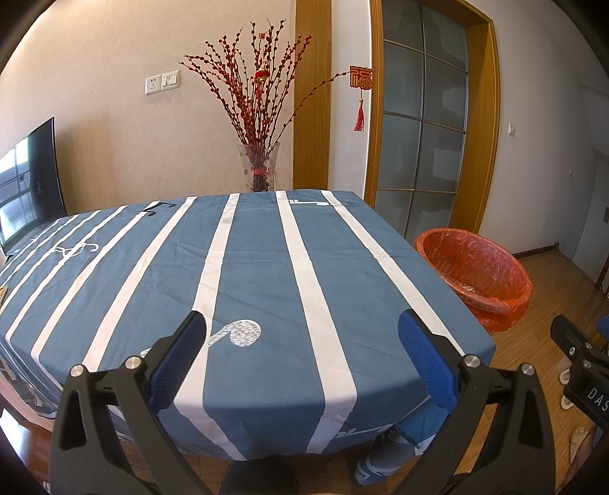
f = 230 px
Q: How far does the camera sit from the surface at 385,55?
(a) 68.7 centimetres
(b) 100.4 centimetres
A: b
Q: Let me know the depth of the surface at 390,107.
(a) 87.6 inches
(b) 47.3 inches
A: b
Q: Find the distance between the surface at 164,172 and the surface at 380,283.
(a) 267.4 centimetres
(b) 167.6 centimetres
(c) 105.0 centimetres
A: c
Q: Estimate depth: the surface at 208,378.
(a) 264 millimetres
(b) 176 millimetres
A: b
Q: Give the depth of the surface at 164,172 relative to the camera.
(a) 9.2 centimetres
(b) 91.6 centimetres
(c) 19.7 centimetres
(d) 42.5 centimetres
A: b
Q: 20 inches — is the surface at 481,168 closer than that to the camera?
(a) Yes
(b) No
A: b
